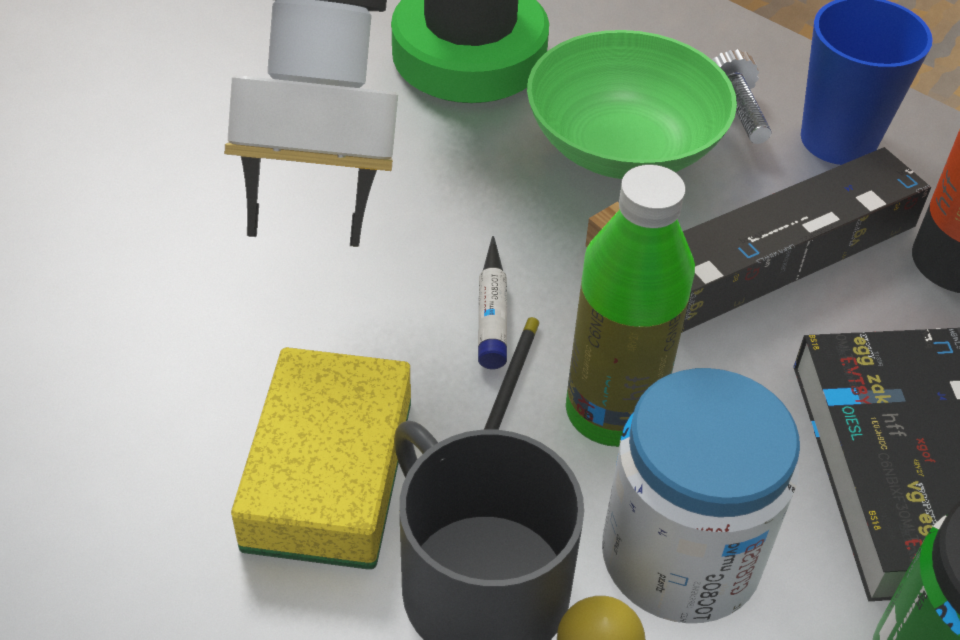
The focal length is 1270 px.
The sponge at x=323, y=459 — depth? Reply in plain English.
25.9 inches or so.
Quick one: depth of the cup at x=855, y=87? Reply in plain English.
32.3 inches or so.
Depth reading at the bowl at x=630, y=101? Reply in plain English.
Roughly 35.7 inches from the viewpoint.
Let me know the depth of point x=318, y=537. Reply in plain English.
Somewhere near 25.2 inches.
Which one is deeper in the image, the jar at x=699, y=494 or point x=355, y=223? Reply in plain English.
Point x=355, y=223 is further.
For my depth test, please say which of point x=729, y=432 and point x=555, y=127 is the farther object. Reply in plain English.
Farther: point x=555, y=127
